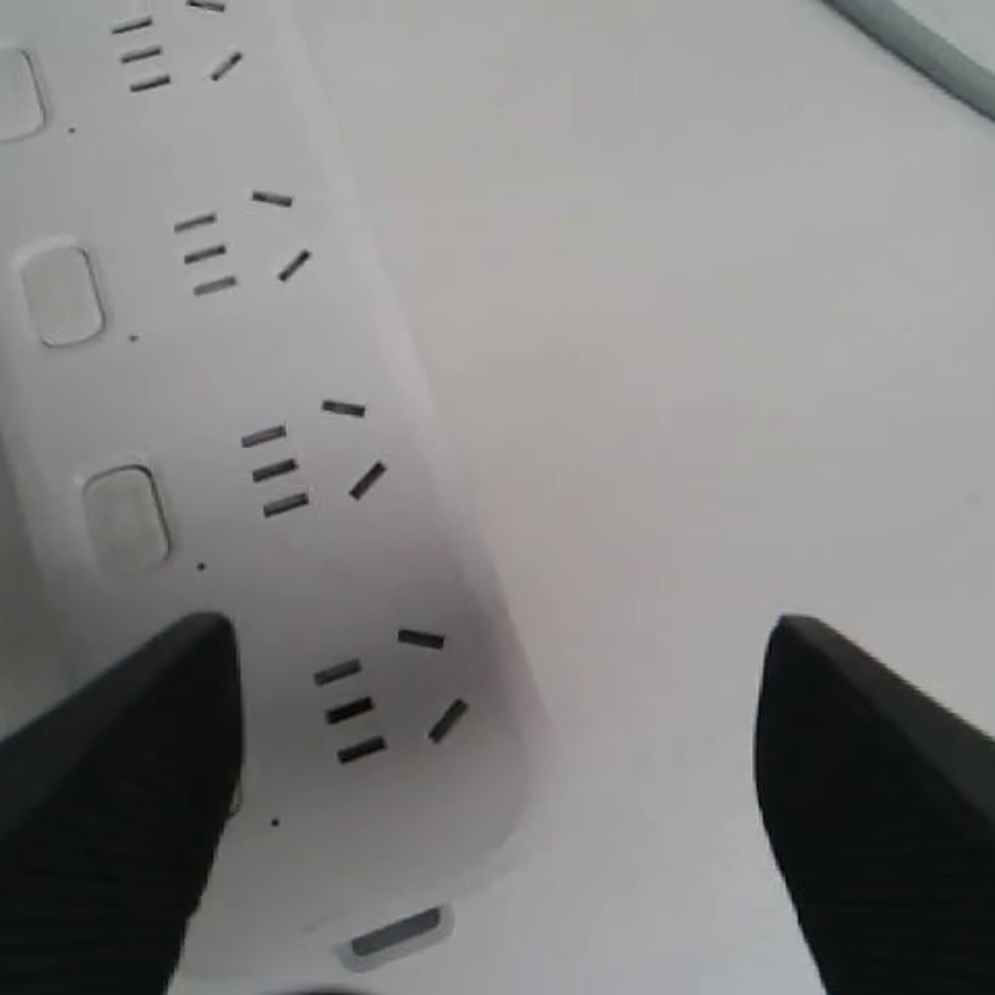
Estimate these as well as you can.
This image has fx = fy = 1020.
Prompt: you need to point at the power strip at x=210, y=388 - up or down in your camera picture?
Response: up

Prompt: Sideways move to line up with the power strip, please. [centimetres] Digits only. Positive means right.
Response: -4.9

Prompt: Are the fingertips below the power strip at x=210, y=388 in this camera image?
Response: yes

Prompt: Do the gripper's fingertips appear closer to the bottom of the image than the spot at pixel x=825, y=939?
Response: no

